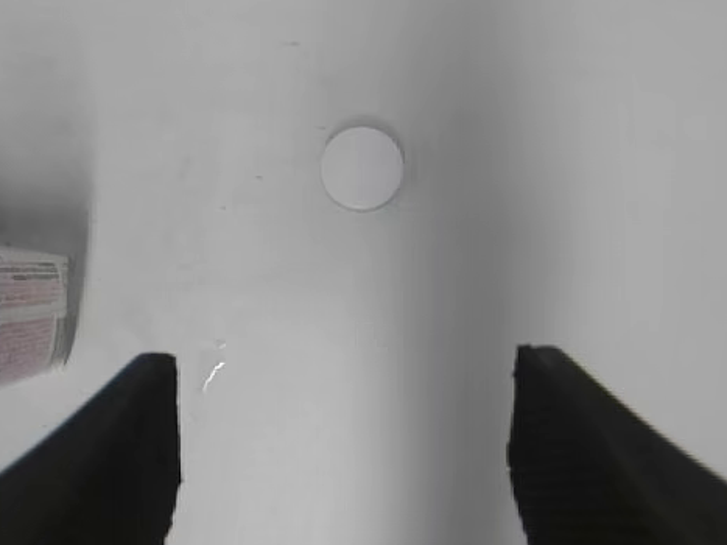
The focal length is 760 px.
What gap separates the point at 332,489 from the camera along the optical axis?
35.5cm

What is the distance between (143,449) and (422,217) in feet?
0.861

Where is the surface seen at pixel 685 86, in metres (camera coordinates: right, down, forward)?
(0.147, -0.085, 0.351)

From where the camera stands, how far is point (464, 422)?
35.4 centimetres

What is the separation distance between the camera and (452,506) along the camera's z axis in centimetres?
35.4

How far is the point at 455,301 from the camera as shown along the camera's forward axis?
13.92 inches

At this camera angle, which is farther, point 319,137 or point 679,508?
point 319,137

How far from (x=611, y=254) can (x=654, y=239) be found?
2.1 cm

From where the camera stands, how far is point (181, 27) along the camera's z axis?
0.355 metres

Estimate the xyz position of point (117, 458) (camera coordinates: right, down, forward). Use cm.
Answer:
(-2.9, 2.2, 9.2)

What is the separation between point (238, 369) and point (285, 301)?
0.126ft

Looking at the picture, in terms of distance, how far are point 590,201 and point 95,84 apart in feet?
0.777

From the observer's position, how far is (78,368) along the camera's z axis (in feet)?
1.171

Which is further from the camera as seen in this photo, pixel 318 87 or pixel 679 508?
pixel 318 87

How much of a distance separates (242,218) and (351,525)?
0.150 meters

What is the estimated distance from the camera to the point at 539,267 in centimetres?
35.3

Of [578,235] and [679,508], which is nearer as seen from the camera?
[679,508]

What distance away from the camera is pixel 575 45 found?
13.87 inches

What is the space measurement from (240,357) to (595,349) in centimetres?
16.3

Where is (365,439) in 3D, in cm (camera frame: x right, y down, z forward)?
(0.1, 7.7, 35.5)

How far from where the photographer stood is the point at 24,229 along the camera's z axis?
357 mm
